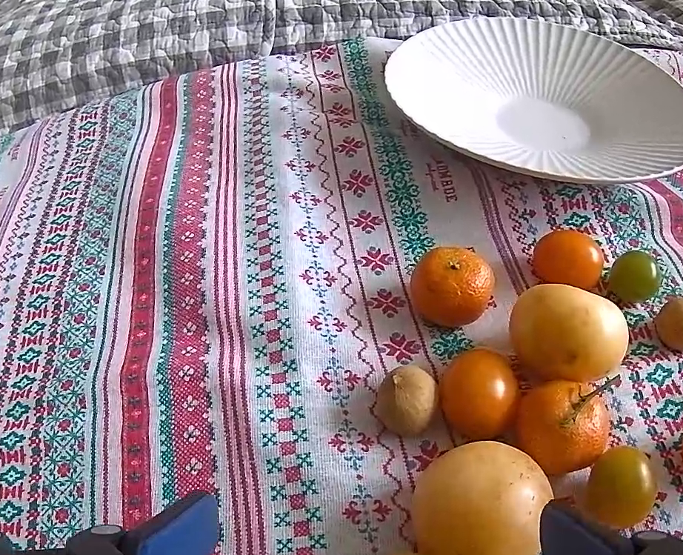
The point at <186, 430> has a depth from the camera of 0.223 m.
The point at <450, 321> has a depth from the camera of 0.243 m.
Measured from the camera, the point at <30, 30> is 0.434 m away.
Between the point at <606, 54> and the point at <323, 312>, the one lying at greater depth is the point at <606, 54>.
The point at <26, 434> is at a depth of 0.224 m.
